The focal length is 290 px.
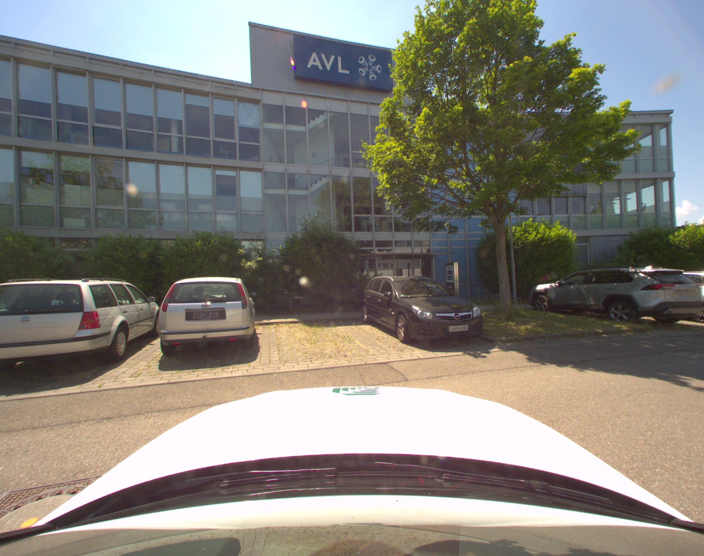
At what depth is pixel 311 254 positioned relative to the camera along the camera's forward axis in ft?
38.1

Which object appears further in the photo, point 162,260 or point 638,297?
point 162,260

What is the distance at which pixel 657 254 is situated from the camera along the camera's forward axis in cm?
1551

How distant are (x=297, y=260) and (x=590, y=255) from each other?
1913cm

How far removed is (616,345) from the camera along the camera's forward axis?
6.17 m

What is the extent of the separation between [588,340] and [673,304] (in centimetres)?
329

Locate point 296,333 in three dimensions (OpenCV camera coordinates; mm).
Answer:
(-1499, 1463, 7879)

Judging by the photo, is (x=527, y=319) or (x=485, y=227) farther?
(x=485, y=227)

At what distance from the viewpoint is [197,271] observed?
408 inches

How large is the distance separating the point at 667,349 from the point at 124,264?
15.0 metres

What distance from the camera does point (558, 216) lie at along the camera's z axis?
743 inches

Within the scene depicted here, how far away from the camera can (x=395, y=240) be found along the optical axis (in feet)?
56.3

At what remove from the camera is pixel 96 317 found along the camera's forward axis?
461 cm

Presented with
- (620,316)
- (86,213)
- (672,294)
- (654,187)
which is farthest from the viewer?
(654,187)

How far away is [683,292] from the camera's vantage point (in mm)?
7790

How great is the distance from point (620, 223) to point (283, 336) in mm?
23082

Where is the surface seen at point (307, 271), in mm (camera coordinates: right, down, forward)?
(-1800, -247, 11732)

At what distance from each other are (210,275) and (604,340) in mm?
11494

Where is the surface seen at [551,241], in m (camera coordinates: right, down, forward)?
(9.46, -1.71, 13.89)

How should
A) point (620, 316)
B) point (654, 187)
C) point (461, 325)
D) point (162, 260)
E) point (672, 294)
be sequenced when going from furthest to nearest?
point (654, 187)
point (162, 260)
point (620, 316)
point (672, 294)
point (461, 325)

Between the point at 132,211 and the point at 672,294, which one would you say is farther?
the point at 132,211

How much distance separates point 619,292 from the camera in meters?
8.41

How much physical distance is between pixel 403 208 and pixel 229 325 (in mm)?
7608
